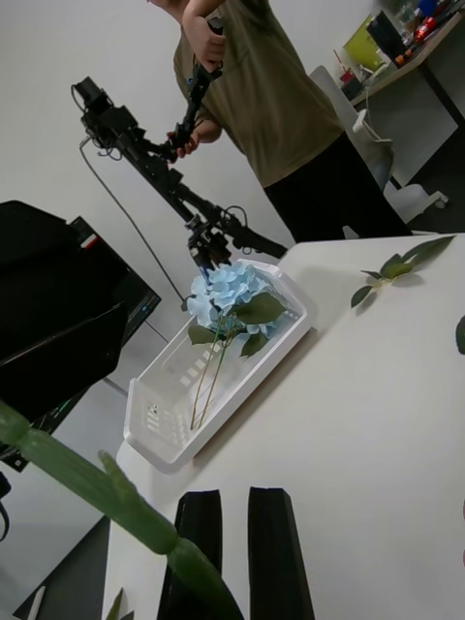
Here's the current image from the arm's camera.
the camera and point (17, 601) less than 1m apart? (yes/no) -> no
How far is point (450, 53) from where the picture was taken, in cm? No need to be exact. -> roughly 236cm
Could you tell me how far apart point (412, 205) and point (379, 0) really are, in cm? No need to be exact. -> roughly 117cm
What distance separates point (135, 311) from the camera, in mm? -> roughly 2191mm
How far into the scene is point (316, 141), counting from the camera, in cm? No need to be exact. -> roughly 124cm
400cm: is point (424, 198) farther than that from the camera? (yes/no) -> no
